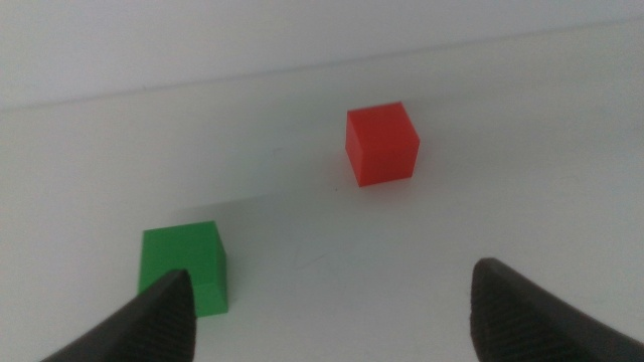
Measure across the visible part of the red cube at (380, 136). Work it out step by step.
True size ≈ 7.0 cm
Edge pixels: (375, 106), (389, 181)
Apparent size = √((389 − 375)² + (181 − 106)²) = 76 px
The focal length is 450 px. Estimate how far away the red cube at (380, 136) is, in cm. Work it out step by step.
Depth = focal length × true size ÷ apparent size = 450 × 7.0 ÷ 76 = 41.4 cm
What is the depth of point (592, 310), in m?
0.34
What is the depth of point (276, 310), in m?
0.35
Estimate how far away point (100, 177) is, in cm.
43.8
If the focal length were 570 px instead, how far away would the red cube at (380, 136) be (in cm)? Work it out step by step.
Depth = focal length × true size ÷ apparent size = 570 × 7.0 ÷ 76 = 52.5 cm
